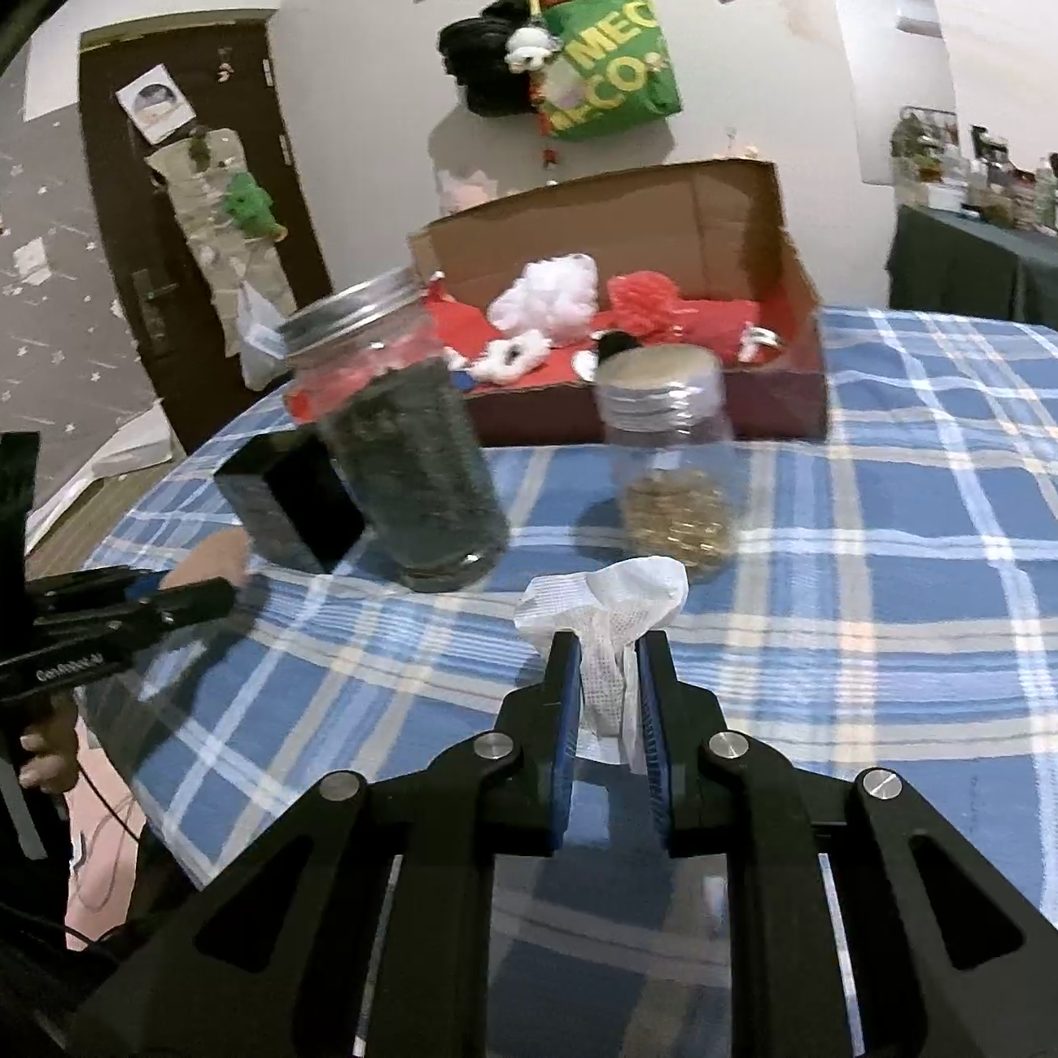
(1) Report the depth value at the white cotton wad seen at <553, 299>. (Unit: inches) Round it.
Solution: 15 in.
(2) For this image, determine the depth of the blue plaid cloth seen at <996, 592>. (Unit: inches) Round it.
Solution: 6 in.
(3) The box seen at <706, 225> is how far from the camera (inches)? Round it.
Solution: 15 in.
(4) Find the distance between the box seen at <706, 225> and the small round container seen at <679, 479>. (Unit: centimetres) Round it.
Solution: 35 cm.
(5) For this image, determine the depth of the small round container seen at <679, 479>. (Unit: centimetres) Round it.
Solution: 16 cm.
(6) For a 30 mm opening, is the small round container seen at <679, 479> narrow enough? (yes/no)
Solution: No.
